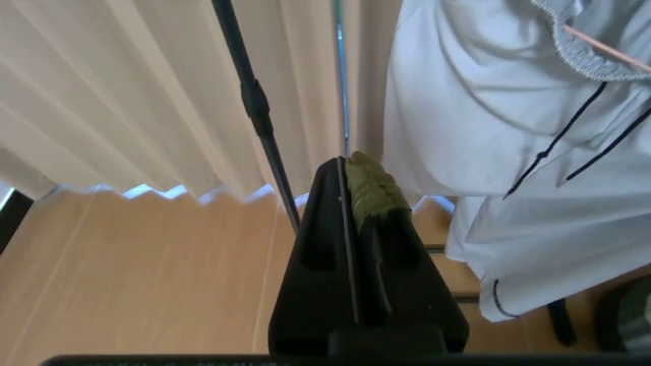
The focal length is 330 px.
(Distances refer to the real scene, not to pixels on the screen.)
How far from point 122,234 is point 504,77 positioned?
1345 mm

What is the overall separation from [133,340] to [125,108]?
2.562ft

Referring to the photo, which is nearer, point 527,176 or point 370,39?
point 527,176

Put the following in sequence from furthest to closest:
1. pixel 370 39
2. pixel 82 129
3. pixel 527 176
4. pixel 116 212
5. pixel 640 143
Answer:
pixel 116 212, pixel 82 129, pixel 370 39, pixel 527 176, pixel 640 143

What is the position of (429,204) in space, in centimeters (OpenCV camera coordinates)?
(41.5, 8.8, 126.4)

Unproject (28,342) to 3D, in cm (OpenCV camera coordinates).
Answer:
(-99.8, 55.0, 112.7)

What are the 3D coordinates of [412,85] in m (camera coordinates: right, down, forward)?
(0.155, -0.164, 0.562)

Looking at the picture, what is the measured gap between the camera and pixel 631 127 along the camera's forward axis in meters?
0.31

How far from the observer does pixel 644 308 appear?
2.410ft

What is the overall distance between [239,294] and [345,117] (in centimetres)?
70.1

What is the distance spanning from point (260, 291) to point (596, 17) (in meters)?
1.06

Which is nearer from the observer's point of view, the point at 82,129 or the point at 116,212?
the point at 82,129

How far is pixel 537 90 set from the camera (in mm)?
402

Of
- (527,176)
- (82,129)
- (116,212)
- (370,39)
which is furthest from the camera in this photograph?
(116,212)

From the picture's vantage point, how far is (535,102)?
0.41 metres

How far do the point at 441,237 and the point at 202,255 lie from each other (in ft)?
2.83

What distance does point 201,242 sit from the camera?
121.6 cm

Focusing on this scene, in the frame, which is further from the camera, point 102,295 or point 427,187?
point 102,295

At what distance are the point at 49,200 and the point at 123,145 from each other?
716mm

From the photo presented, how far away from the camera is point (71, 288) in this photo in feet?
3.92

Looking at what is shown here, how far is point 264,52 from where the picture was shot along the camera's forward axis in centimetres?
64.3

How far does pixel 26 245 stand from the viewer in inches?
50.70

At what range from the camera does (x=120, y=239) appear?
1.25 meters
